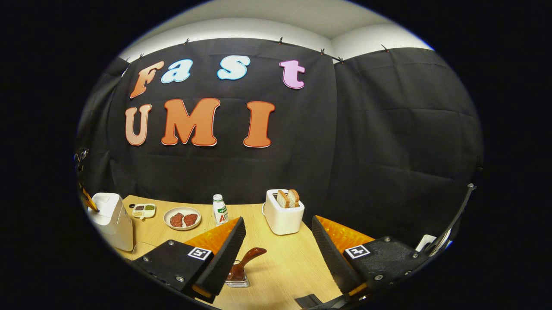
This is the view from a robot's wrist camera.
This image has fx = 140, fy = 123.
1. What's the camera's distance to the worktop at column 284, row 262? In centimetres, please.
34.2cm.
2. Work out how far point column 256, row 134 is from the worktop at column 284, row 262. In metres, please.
It's about 0.751m.
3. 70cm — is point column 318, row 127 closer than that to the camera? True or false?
false
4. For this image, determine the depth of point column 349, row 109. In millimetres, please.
It's 863mm away.
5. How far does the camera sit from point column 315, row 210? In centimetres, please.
I'd estimate 103.2cm.
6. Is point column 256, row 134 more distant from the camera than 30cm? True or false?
true
